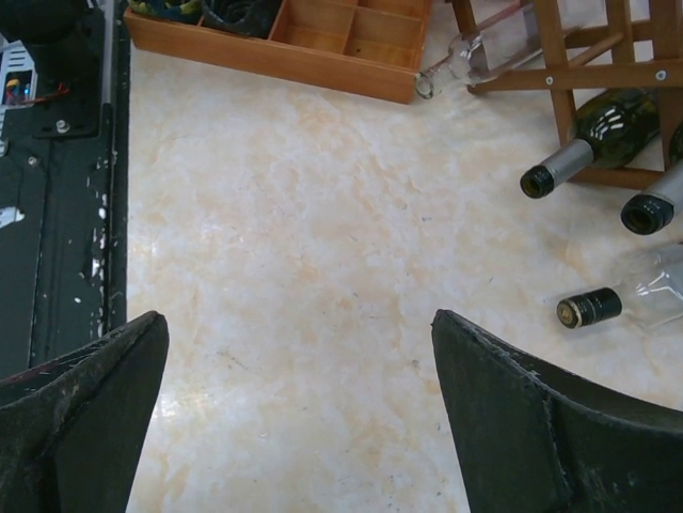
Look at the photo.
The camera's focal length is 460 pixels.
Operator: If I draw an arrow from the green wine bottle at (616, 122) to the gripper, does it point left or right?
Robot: left
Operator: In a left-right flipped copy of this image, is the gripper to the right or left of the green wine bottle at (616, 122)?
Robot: right
